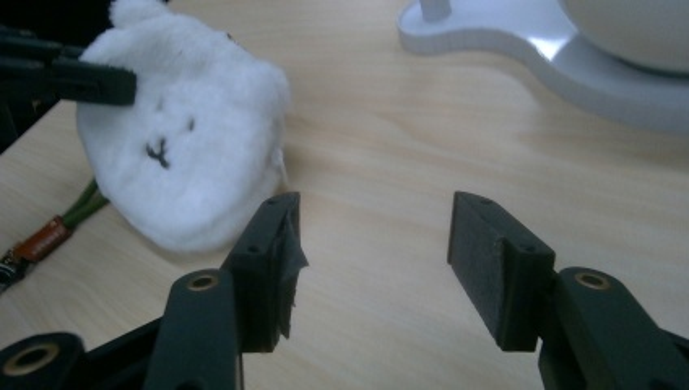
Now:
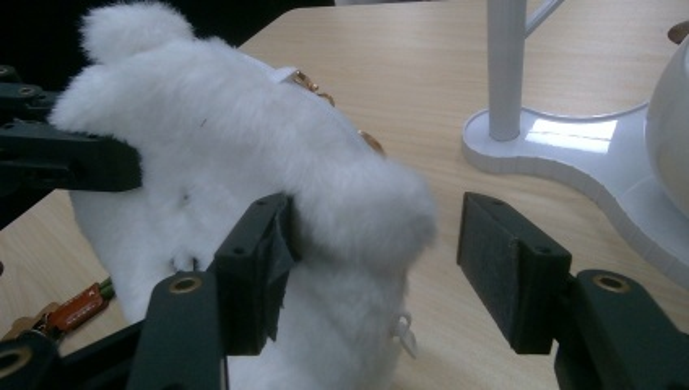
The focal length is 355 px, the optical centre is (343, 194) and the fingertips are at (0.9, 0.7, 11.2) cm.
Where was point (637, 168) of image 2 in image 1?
[555, 15]
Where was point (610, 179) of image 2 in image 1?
[531, 32]
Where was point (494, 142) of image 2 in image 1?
[428, 23]
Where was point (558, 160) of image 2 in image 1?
[484, 25]
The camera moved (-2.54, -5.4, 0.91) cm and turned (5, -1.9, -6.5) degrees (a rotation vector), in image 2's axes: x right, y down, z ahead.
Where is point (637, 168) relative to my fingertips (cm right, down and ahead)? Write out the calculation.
In image 1: (555, 15)
Lens distortion: small
With the camera's turn undone = (555, 15) rotated by (-5, 1.9, 6.5) degrees = (580, 74)
Disparity in y = 74 - 168 = -94 px
Pixels from centre = 74 - 194 = -120 px
Depth = (focal length * move down - pixels from centre * move ahead) / disparity = (355 * (-5.4) - (-120) * 0.91) / (-94) = (-1917 - (-109.2)) / (-94) = -1807.8 / (-94) = 19.2 cm
Right of the camera ~ 16.1 cm
Down from the camera ~ -1.5 cm
From the fingertips = (right, down, depth) - fingertips = (16.1, -1.5, 19.2) - (0.9, 0.7, 11.2) = (15.2, -2.2, 8.0) cm
Between the fingers? no
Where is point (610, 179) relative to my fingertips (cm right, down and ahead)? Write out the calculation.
In image 1: (531, 32)
Lens distortion: small
With the camera's turn undone = (531, 32) rotated by (-5, 1.9, 6.5) degrees = (555, 88)
Disparity in y = 88 - 179 = -91 px
Pixels from centre = 88 - 194 = -106 px
Depth = (focal length * move down - pixels from centre * move ahead) / disparity = (355 * (-5.4) - (-106) * 0.91) / (-91) = (-1917 - (-96.46)) / (-91) = -1820.54 / (-91) = 20.0 cm
Right of the camera ~ 15.2 cm
Down from the camera ~ -0.9 cm
From the fingertips = (right, down, depth) - fingertips = (15.2, -0.9, 20.0) - (0.9, 0.7, 11.2) = (14.3, -1.6, 8.8) cm
Between the fingers? no
